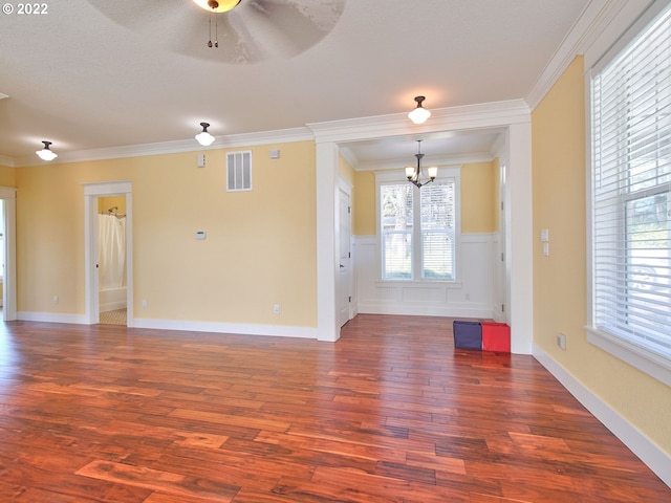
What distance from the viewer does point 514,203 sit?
3594mm

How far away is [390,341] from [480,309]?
2.23 metres

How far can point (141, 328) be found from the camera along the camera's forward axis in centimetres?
497

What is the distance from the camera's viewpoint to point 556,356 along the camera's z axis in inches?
116

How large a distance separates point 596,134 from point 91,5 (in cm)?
341

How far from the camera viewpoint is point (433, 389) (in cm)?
272

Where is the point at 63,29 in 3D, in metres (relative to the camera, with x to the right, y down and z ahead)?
(-1.91, -1.56, 2.29)

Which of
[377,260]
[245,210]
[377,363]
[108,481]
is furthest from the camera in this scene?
[377,260]

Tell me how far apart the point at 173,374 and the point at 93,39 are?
2839mm

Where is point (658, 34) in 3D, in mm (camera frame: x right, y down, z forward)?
(1662, -1118, 1677)

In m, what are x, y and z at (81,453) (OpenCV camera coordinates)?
(-1.47, 1.17, 1.88)

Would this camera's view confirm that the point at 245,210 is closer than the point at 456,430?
No

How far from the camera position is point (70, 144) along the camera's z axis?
480 cm

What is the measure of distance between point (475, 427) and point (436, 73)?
2840 millimetres

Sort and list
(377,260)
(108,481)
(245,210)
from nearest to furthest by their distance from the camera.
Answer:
(108,481) < (245,210) < (377,260)

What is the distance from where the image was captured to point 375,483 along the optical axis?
1.61 m

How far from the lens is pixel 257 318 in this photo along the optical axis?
458 cm

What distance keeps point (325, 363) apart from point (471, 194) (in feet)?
12.9

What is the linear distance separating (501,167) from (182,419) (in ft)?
15.8

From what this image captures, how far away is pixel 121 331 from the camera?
4832 millimetres

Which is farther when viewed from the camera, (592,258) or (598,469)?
(592,258)

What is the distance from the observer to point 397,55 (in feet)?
8.61

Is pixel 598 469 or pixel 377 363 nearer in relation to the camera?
pixel 598 469
